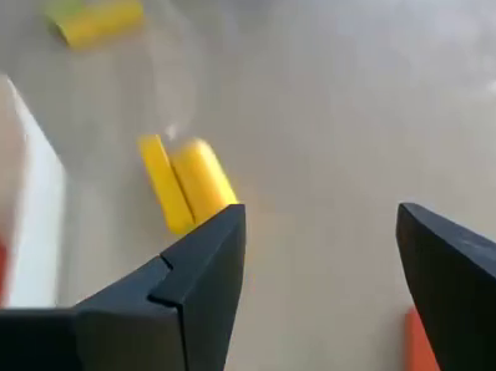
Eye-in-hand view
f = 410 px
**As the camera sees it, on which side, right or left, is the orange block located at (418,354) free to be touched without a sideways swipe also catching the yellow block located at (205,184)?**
Right

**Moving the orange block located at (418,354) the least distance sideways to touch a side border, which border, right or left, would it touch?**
Right

